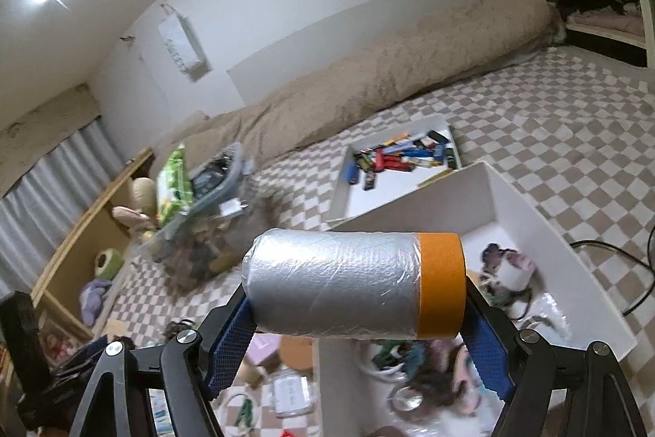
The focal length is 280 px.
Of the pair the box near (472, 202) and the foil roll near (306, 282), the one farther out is the box.
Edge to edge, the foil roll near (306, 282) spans 3.8 centimeters.
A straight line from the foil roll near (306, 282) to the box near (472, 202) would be 35.1 centimeters long.
